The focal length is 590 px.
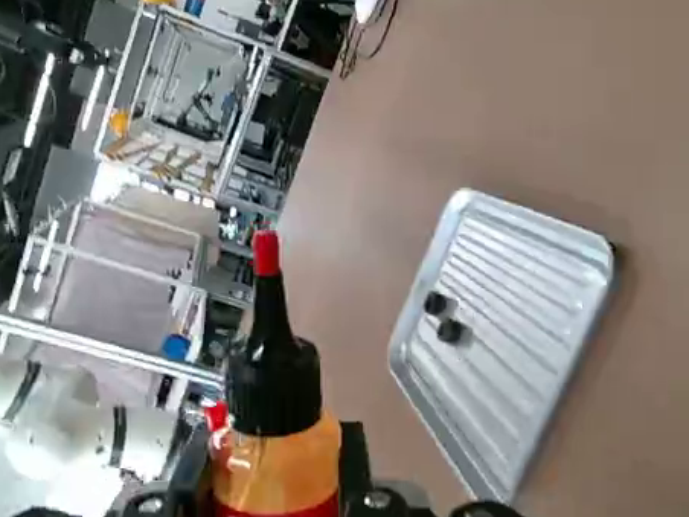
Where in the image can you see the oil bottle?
(270, 441)

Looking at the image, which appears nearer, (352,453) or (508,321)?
(352,453)

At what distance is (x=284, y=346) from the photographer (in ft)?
0.414

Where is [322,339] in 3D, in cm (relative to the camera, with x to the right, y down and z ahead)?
(-3.4, 12.1, 89.6)

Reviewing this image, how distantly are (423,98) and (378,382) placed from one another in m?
0.396

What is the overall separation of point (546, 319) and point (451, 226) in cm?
19.3

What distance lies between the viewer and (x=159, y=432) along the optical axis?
990 millimetres

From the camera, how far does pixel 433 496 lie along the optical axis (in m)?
0.483

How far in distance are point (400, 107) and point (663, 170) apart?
57.3 centimetres

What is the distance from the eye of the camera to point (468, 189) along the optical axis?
0.568 meters

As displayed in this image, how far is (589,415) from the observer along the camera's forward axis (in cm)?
35.8

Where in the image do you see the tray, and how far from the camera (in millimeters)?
[544, 270], 432 millimeters

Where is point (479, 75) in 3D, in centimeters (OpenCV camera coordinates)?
(15.1, -20.5, 66.2)

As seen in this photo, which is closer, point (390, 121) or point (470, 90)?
point (470, 90)

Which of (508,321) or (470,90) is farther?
(470,90)

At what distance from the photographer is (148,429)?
985 millimetres

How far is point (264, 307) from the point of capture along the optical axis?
127 mm

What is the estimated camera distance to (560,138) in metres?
0.473

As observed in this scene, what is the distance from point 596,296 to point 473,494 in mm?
167
